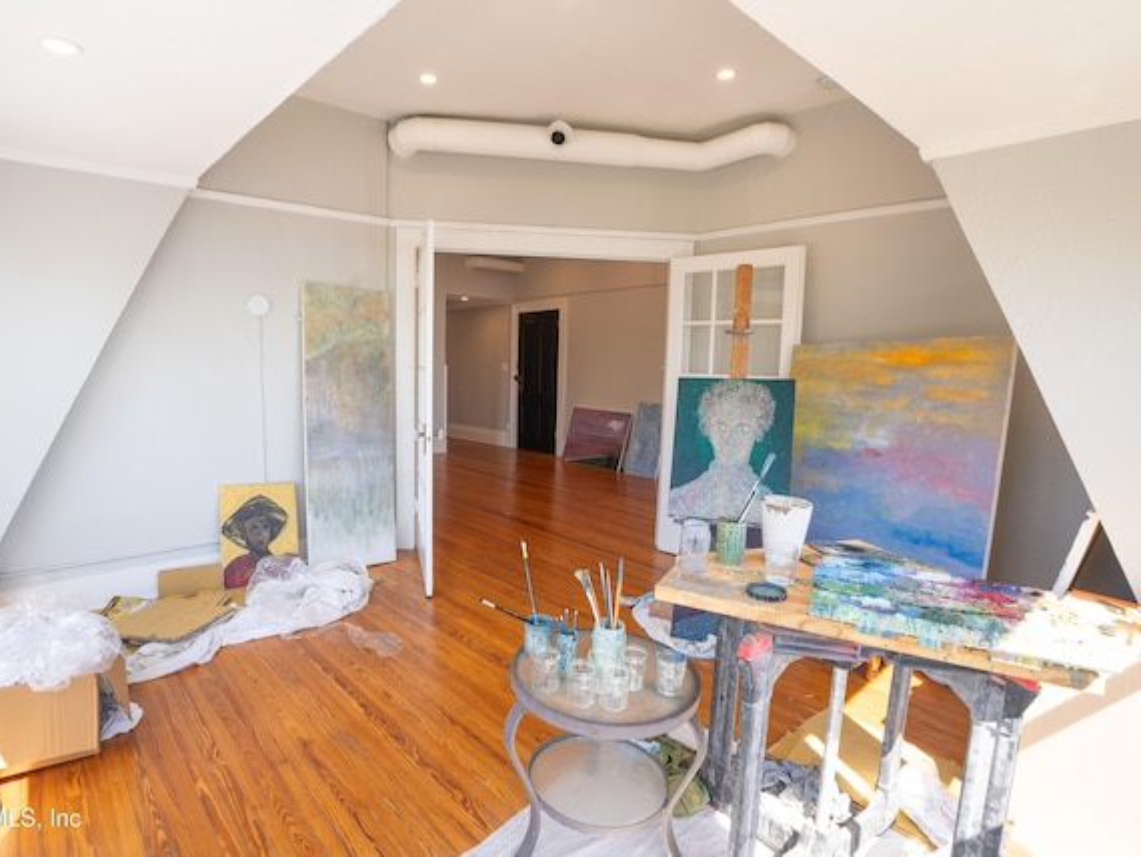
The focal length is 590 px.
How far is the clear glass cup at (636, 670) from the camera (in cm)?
158.1
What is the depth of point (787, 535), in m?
1.610
